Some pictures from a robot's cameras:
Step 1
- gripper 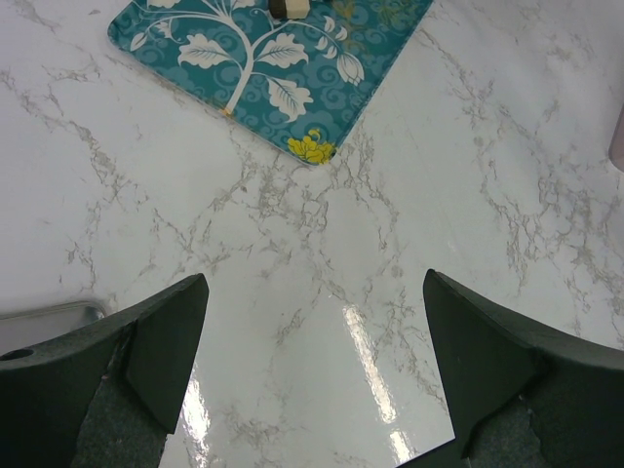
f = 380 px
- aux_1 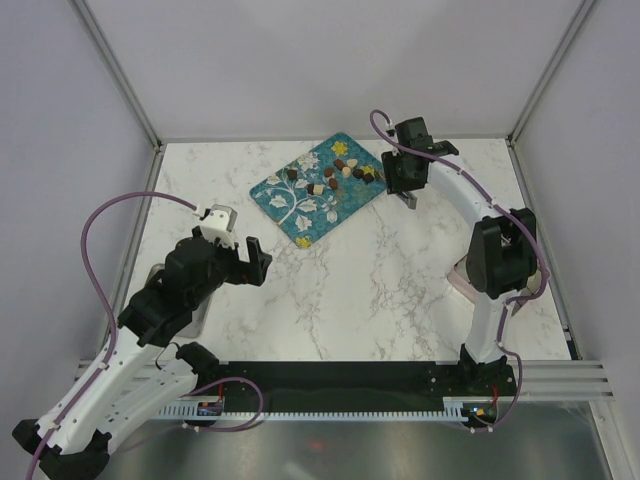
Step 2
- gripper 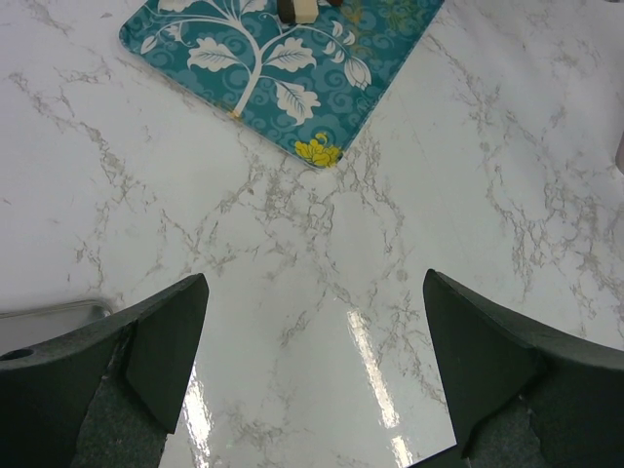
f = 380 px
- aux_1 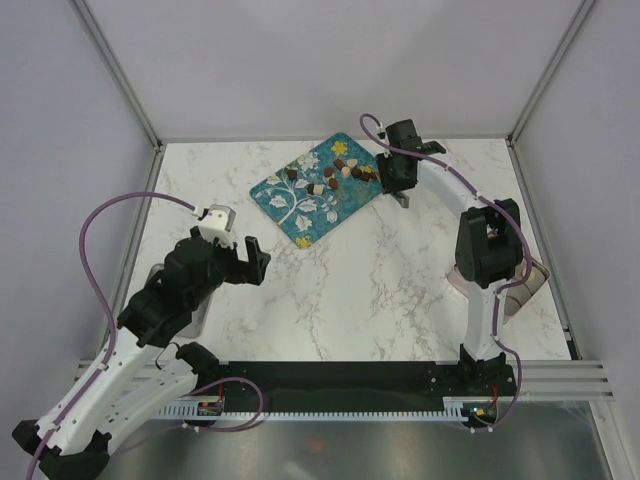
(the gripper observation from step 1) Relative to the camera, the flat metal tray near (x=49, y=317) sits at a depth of 31.9 cm.
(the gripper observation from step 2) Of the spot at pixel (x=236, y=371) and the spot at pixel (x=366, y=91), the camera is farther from the spot at pixel (x=366, y=91).
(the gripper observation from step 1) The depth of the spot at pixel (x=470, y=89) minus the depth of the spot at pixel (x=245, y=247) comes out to 9.8 cm.
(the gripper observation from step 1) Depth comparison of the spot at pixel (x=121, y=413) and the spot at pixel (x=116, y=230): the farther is the spot at pixel (x=116, y=230).
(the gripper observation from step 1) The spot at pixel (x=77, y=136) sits 36.5 cm from the camera.
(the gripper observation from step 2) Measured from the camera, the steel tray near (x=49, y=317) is 32.1 cm away.
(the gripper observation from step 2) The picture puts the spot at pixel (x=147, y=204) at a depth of 36.4 cm.
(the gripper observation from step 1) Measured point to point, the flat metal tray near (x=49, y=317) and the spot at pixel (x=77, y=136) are 17.1 cm apart.
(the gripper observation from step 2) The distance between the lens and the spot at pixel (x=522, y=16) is 51.7 cm.
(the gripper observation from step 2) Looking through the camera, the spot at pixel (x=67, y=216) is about 34.8 cm away.
